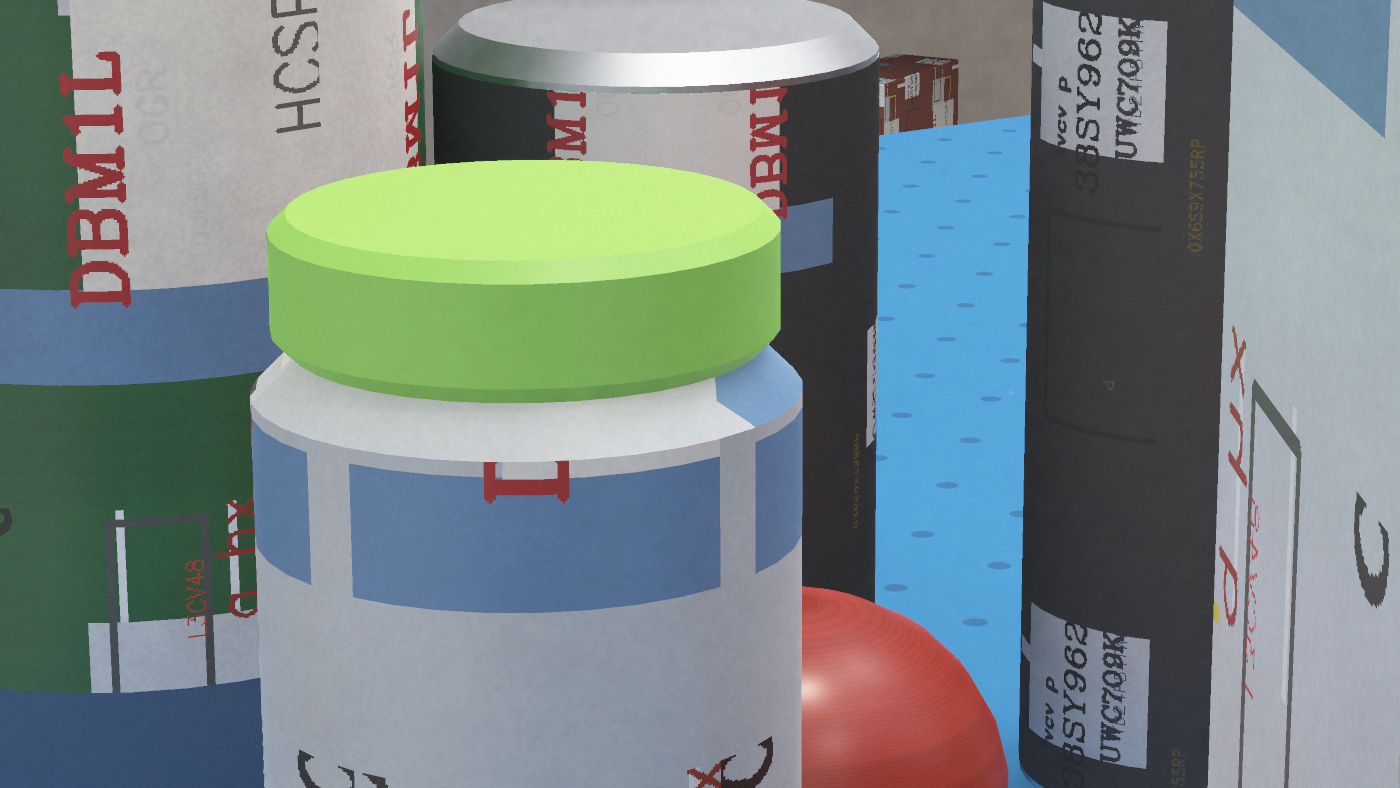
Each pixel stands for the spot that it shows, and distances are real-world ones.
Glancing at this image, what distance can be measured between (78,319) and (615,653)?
0.14 meters

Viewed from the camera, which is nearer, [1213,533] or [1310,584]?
[1310,584]

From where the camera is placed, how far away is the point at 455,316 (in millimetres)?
379

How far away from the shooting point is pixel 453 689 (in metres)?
0.39

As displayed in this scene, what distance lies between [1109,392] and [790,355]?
0.157 ft

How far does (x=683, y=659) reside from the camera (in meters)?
0.39

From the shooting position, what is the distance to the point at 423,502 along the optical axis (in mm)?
382

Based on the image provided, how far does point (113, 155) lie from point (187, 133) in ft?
0.03

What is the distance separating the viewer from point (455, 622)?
38.5cm

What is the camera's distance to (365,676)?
1.281ft

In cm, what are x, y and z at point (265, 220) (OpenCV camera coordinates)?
(-5.8, -2.3, 50.1)

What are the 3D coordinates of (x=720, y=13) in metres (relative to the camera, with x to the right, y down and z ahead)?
(0.003, -0.057, 0.556)

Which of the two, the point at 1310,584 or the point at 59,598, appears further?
the point at 59,598

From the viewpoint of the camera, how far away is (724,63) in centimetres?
52.3

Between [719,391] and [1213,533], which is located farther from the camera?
[1213,533]

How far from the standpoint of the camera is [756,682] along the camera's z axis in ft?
1.31

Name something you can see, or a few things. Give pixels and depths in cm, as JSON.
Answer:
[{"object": "jar", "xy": [528, 484], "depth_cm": 38.0}]

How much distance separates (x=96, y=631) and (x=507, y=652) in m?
0.14
